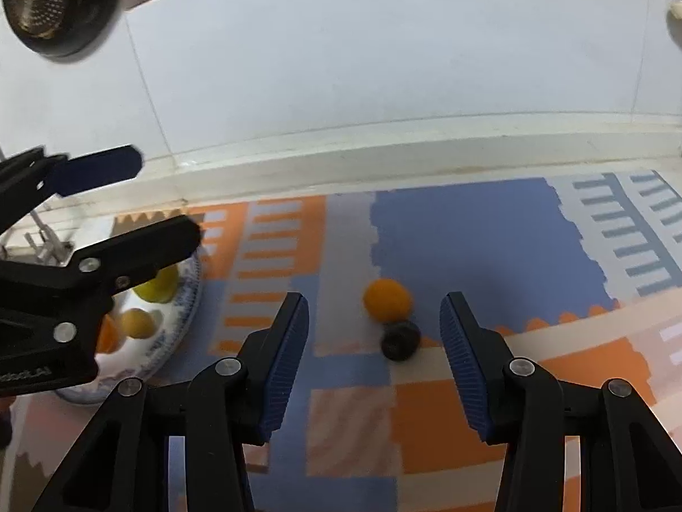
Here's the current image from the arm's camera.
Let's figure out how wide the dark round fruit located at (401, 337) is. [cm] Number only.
2.4
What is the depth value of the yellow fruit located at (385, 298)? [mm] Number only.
229
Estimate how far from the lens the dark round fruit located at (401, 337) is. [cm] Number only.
20.8
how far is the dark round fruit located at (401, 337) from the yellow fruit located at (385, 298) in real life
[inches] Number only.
1.2
